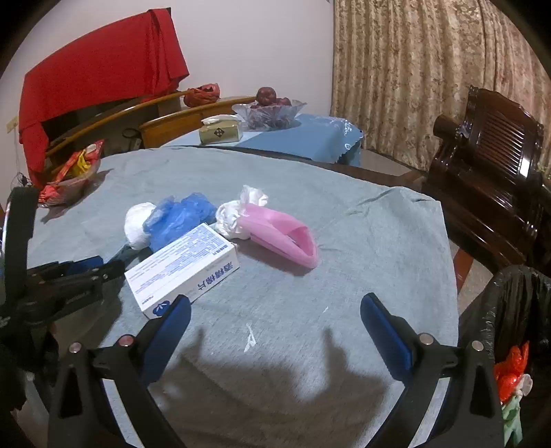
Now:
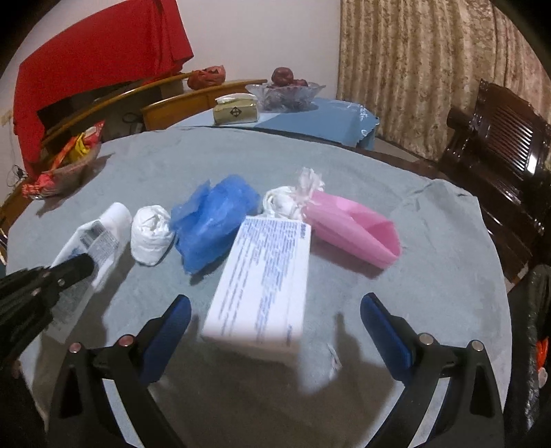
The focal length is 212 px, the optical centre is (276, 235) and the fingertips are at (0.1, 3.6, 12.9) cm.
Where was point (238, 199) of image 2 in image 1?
[194, 210]
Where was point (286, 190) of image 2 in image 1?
[233, 203]
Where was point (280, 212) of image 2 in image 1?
[225, 221]
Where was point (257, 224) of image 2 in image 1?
[202, 230]
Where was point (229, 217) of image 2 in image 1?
[186, 223]
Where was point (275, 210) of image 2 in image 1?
[223, 219]
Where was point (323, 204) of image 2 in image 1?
[250, 216]
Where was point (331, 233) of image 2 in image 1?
[259, 239]
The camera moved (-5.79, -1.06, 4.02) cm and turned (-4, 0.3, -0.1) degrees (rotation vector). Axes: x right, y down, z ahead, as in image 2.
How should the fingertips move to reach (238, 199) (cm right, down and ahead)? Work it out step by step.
Match in image 1: (194, 210)
Lens distortion: too large to triangulate
Estimated depth ≈ 16.6 cm
Right of the camera = (x - centre x) · depth / focal length = (238 - 276) · 16.6 / 212 = -3.0 cm
Down from the camera = (y - centre y) · depth / focal length = (199 - 235) · 16.6 / 212 = -2.8 cm
Offset = (right, down, depth) - fingertips = (-3.0, -2.8, 16.6) - (0.1, 3.6, 12.9) = (-3.1, -6.4, 3.7) cm
Would the fingertips close on that exact spot? no
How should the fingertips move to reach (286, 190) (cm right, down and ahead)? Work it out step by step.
Match in image 1: (233, 203)
Lens distortion: small
With the camera's turn undone = (233, 203) rotated by (4, -0.3, 0.1) degrees = (231, 188)
Shift in x = 231 - 286 = -55 px
Pixels from centre = 231 - 276 = -45 px
Depth = (focal length · move right - pixels from centre · move ahead) / shift = (212 · (-5.79) - (-45) · 4.02) / (-55) = (-1227.48 - (-180.9)) / (-55) = -1046.58 / (-55) = 19.0 cm
Right of the camera = (x - centre x) · depth / focal length = (286 - 276) · 19.0 / 212 = 0.9 cm
Down from the camera = (y - centre y) · depth / focal length = (190 - 235) · 19.0 / 212 = -4.0 cm
Offset = (right, down, depth) - fingertips = (0.9, -4.0, 19.0) - (0.1, 3.6, 12.9) = (0.8, -7.6, 6.1) cm
Would the fingertips close on that exact spot? no
